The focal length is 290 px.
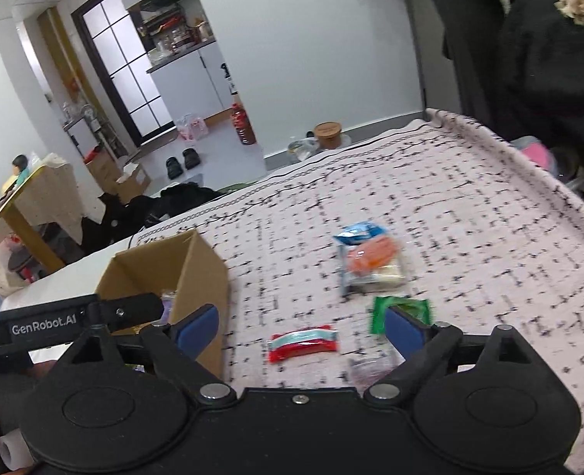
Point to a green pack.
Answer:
(379, 317)

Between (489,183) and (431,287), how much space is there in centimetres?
19.2

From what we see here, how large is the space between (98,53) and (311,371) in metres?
3.561

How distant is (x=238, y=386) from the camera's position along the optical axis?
0.272 meters

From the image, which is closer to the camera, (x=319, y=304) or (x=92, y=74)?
(x=319, y=304)

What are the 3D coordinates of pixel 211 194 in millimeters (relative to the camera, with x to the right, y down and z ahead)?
(-371, -194, 1280)

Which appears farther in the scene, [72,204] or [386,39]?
[386,39]

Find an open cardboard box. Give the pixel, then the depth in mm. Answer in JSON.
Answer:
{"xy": [211, 278], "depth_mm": 328}

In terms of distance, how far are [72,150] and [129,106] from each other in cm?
156.1

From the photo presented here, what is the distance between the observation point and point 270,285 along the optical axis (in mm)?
365

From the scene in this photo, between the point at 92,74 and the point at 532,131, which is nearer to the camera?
the point at 532,131

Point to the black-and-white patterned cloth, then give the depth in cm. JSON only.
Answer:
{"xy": [466, 235], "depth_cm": 29.8}

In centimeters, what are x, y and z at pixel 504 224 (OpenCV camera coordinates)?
(26.1, -1.6, 28.5)

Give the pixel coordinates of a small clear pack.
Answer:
[370, 365]

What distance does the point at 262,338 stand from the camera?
1.023 feet

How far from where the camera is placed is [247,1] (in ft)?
3.162

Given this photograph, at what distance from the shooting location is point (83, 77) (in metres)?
2.199

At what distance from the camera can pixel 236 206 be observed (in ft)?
1.701

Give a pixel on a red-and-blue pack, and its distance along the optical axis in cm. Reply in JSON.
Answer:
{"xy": [302, 342], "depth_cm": 27.5}

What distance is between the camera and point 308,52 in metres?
1.169

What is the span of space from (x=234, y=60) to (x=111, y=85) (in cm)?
229.1

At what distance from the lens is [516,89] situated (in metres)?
0.289
